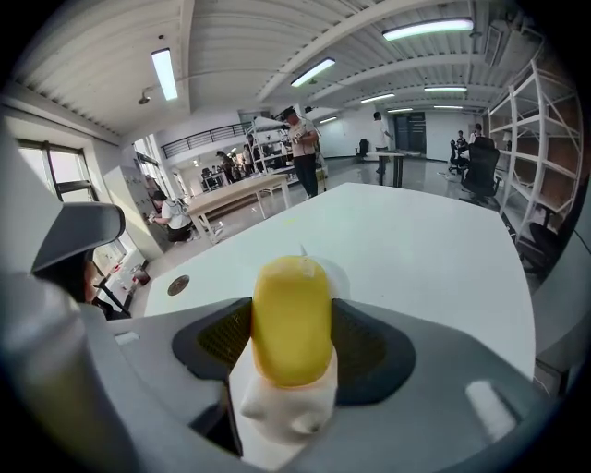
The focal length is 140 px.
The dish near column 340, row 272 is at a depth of 0.21 meters.
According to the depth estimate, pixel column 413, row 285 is 0.15 meters from the camera.
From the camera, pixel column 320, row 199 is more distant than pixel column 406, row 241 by 0.26 meters.
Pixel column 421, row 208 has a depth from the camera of 0.29 meters.
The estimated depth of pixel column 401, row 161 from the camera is 1.78 meters.
